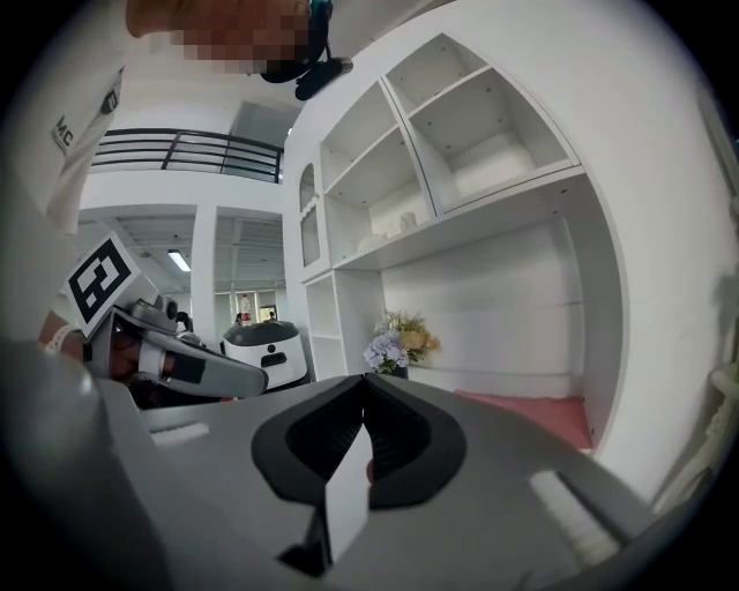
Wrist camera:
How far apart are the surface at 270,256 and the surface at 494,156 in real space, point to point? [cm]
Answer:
391.9
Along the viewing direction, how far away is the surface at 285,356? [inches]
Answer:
40.2
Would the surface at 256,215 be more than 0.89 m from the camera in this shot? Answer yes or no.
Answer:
yes
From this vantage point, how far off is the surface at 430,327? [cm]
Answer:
60.9
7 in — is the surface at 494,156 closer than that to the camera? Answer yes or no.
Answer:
no
